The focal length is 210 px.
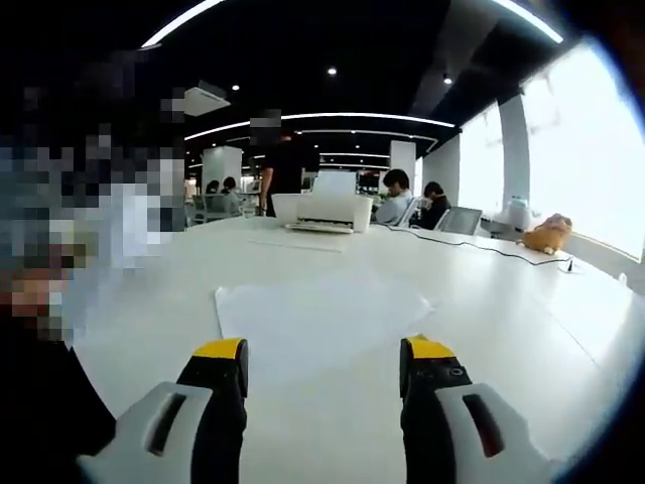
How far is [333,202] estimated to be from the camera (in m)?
0.86

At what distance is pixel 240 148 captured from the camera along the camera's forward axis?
5.34 metres

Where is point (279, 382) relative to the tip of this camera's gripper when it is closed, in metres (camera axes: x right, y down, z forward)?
(-0.049, 0.063, 0.026)

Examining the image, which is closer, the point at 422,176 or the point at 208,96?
the point at 208,96

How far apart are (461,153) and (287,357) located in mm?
4874

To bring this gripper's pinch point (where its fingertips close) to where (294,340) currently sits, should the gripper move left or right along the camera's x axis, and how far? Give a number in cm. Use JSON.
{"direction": "left", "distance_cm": 4.2}

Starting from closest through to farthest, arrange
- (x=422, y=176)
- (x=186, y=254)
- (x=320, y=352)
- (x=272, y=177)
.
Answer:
(x=320, y=352) → (x=186, y=254) → (x=272, y=177) → (x=422, y=176)

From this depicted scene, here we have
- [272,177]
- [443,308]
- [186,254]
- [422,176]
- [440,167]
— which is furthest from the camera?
[422,176]

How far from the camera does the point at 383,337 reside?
0.731ft

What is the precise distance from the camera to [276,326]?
238mm

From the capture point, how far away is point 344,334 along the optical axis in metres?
0.23

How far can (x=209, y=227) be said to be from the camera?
34.56 inches

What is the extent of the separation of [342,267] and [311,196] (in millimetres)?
491

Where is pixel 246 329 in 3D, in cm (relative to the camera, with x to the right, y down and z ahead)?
(-9.0, 9.9, 22.6)

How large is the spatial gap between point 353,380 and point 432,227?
259.6 cm

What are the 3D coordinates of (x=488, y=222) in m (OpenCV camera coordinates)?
(2.240, -0.317, 2.235)

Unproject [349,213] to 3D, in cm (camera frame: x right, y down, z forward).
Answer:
(10.9, -13.5, 87.4)

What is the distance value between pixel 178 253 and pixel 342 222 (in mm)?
648

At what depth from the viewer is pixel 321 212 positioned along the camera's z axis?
0.90 metres

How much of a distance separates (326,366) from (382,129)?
5.57 meters

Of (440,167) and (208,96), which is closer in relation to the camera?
(208,96)

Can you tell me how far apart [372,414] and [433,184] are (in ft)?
9.12

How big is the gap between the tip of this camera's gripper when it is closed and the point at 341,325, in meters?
0.13

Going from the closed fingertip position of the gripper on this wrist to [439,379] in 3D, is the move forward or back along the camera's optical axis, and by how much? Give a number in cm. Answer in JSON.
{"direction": "back", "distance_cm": 6.5}

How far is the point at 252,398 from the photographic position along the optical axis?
0.13m

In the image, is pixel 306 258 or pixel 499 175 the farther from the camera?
pixel 499 175

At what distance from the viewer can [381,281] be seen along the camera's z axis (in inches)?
15.07
